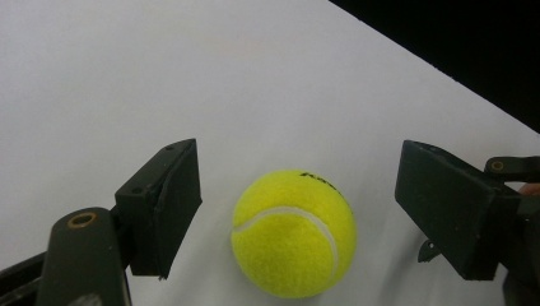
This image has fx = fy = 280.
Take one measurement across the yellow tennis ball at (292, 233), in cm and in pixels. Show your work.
True size ≈ 6.2 cm
Edges: (232, 233), (355, 233)
Size in pixels = 355 − 232 = 123 px
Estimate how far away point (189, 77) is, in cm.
21.6
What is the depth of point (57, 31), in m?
0.203
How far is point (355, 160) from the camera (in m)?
0.224
